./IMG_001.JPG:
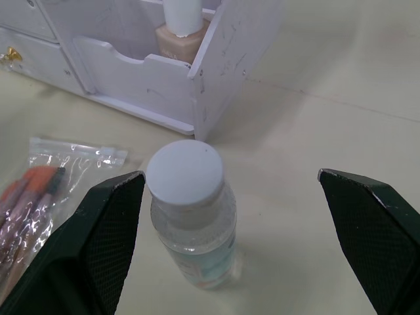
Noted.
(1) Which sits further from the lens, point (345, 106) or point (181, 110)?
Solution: point (345, 106)
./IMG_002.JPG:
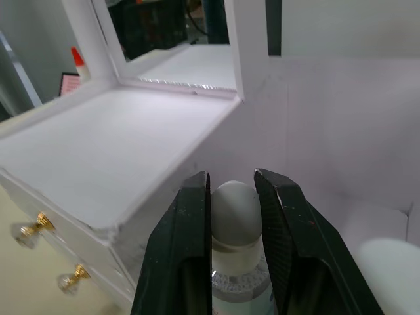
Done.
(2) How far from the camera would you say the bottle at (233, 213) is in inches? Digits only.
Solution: 3.3
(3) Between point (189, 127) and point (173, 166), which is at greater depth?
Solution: point (189, 127)
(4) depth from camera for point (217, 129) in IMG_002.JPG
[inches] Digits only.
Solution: 5.7
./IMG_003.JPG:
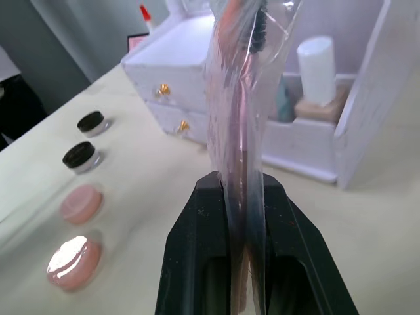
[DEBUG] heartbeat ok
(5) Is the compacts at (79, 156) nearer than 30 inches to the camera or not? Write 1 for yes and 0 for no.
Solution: 1
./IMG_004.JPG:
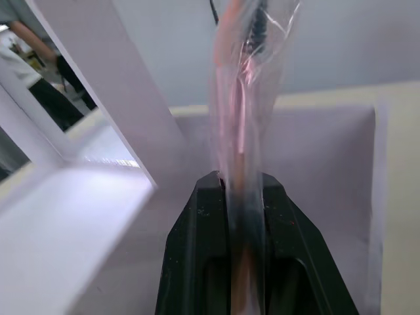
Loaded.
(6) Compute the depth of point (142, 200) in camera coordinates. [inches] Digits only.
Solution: 5.7
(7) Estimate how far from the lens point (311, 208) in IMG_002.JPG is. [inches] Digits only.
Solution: 2.8
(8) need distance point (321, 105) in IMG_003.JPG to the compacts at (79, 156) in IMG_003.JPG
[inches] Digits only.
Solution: 14.6
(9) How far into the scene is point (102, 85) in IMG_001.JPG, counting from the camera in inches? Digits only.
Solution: 9.1
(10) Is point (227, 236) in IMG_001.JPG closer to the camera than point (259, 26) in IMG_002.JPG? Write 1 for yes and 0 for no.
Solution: 1
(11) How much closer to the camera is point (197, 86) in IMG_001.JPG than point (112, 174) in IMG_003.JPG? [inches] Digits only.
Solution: 8.2
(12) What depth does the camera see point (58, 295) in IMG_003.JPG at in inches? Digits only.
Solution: 10.2
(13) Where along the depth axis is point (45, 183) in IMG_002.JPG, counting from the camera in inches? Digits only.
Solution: 5.1
